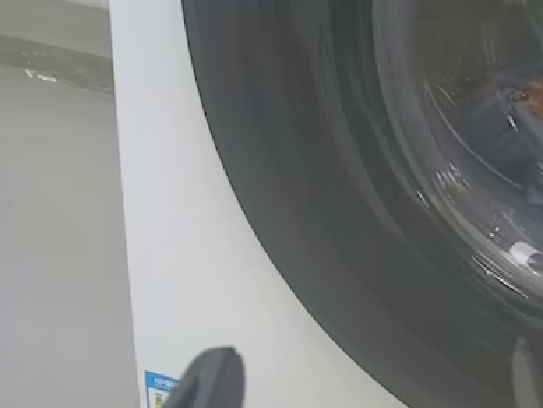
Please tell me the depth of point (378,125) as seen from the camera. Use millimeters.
around 394 mm
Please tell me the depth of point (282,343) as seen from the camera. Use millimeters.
around 503 mm
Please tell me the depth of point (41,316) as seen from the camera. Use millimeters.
around 829 mm
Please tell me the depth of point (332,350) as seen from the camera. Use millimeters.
around 490 mm
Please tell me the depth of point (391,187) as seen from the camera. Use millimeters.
around 399 mm
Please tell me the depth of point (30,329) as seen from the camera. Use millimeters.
around 813 mm
